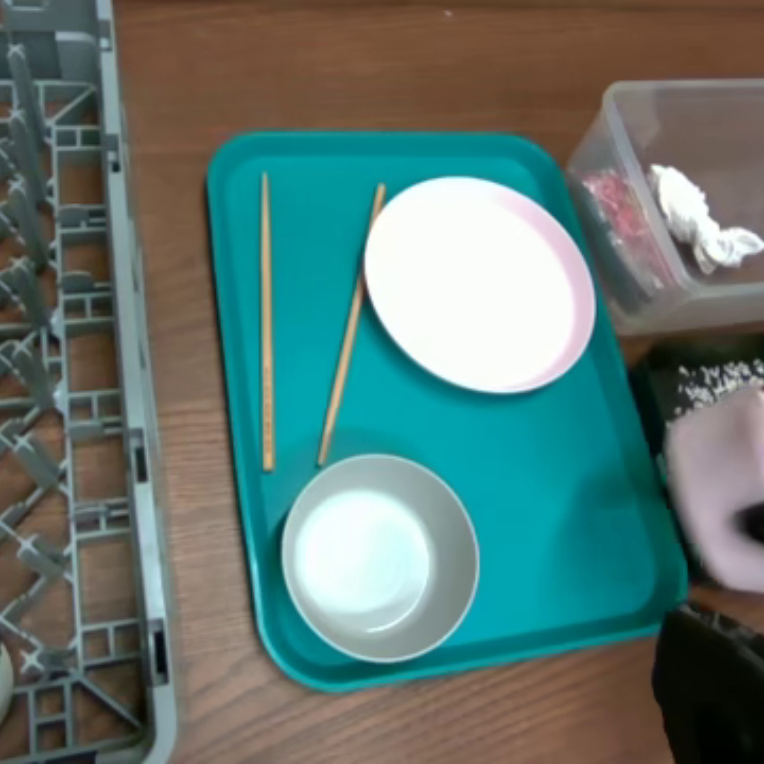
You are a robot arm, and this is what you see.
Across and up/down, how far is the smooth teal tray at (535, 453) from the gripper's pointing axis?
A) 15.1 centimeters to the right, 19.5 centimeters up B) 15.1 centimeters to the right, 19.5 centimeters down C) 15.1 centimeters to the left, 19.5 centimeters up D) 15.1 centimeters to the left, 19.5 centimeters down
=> B
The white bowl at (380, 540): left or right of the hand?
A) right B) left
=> A
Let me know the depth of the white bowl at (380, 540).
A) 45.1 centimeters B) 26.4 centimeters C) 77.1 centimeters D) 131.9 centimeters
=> A
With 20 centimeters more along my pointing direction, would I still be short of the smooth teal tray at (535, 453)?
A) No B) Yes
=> B
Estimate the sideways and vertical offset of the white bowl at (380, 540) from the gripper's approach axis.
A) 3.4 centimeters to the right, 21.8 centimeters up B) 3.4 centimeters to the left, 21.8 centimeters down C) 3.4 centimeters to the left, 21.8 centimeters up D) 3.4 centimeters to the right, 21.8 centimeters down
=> D
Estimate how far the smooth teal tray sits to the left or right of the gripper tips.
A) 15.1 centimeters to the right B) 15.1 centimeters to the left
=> A
